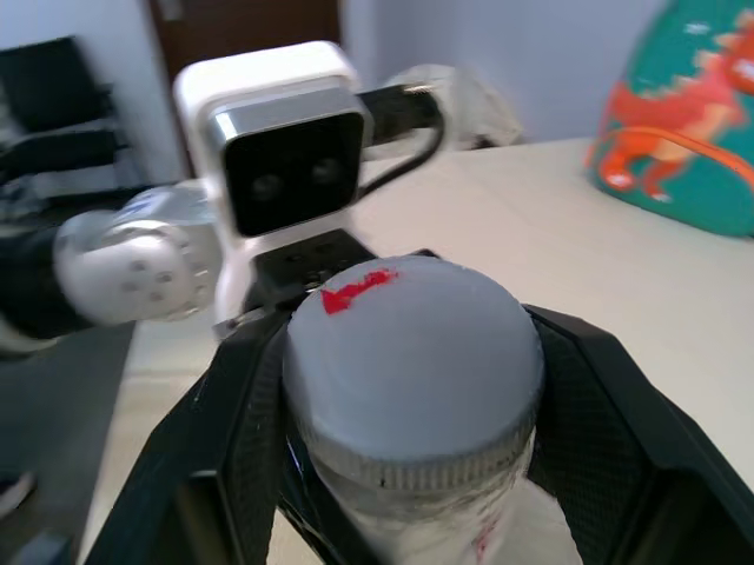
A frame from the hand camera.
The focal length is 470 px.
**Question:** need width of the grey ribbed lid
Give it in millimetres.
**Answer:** 45 mm

